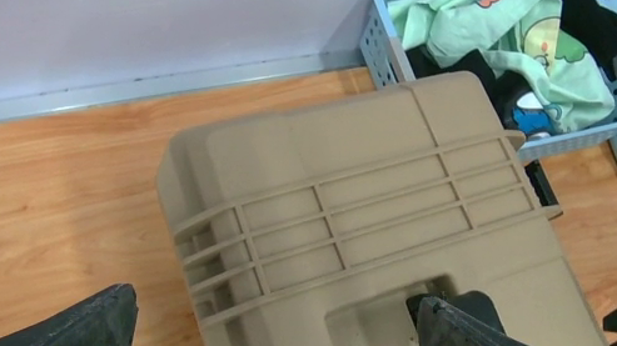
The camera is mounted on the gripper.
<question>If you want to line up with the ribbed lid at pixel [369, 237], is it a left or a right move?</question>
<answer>Right.</answer>
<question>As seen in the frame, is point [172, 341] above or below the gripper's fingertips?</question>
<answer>Below.</answer>
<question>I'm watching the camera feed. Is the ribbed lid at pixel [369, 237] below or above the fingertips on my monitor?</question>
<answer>Above.</answer>
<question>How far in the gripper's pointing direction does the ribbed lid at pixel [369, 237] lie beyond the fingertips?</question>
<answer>Approx. 9.8cm.</answer>
